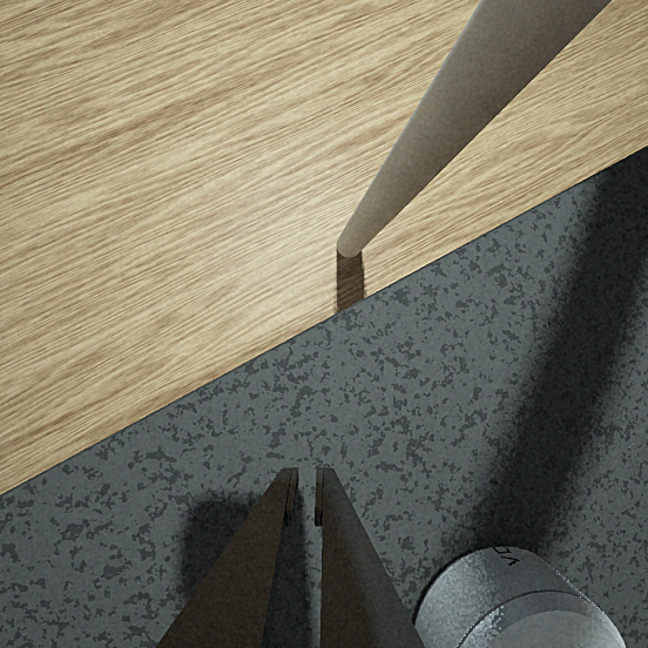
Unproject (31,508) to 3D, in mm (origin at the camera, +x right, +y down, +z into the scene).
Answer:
(-122, 77, 131)

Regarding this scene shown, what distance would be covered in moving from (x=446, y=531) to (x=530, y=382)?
0.09 m

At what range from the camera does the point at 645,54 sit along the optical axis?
1.26m

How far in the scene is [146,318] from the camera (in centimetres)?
101.7

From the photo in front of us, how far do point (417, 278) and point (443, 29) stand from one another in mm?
1512

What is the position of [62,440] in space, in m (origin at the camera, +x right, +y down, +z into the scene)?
(-0.818, 0.366, 0.984)

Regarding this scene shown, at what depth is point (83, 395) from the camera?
39.06 inches

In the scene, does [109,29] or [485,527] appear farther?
[109,29]

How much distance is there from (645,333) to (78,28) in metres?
1.58

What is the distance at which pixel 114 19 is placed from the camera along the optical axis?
1.01m

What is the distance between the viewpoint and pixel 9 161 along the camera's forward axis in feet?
3.19

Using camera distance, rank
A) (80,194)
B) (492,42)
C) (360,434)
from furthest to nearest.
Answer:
(80,194), (492,42), (360,434)

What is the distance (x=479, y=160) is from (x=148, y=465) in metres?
1.39

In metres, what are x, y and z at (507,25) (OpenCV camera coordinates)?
(0.158, -0.256, 0.268)

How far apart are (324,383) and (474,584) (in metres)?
0.11

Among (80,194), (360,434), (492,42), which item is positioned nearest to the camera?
(360,434)

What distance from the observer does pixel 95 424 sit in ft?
3.27

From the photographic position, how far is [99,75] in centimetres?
100.6

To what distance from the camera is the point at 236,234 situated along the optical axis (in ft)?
3.46

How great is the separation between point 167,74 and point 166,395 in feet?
3.45

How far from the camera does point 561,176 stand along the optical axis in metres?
1.21
